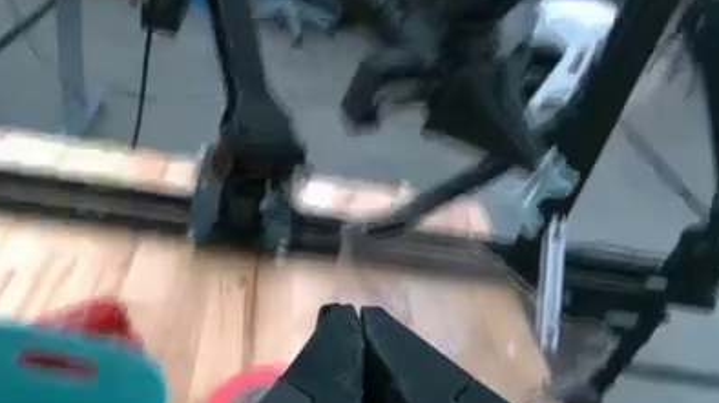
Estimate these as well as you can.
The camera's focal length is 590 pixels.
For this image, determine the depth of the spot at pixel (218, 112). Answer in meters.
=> Somewhere near 2.855 meters.
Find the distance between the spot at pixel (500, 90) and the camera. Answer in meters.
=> Estimated at 0.403 meters.
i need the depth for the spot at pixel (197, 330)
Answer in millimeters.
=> I'd say 589 millimeters.
